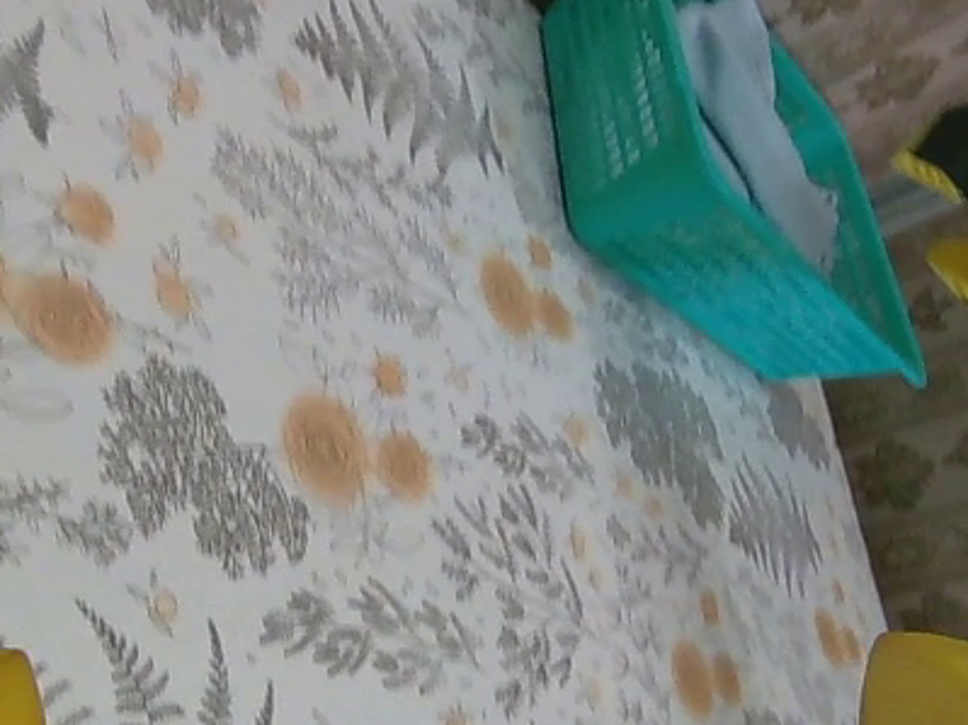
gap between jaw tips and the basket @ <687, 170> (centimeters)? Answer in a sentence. Distance from the claw tips to the basket @ <687, 170> is estimated at 43.6 centimeters.
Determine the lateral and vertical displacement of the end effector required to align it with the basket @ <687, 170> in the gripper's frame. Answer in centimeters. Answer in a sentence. Aligning the claw with the basket @ <687, 170> in the gripper's frame takes 13.1 centimeters right and 6.3 centimeters down.
